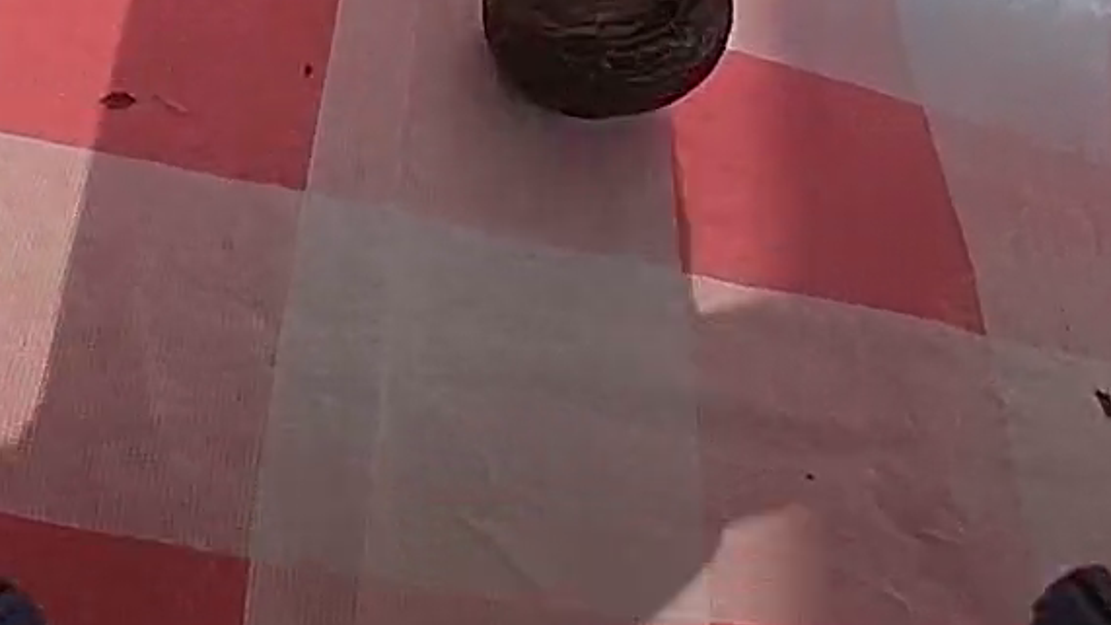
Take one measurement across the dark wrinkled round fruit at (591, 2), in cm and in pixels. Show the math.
True span ≈ 3.8 cm
Edge pixels: (483, 2), (730, 2)
Apparent span = 730 − 483 = 247 px
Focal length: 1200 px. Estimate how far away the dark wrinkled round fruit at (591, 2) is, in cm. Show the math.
Distance from the camera = focal length × true span / apparent span = 1200 × 3.8 / 247 = 18.5 cm
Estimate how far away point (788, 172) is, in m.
0.200
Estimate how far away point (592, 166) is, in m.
0.186
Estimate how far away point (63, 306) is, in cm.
14.1
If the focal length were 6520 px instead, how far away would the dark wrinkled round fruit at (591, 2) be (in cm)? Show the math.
Distance from the camera = focal length × true span / apparent span = 6520 × 3.8 / 247 = 100.3 cm
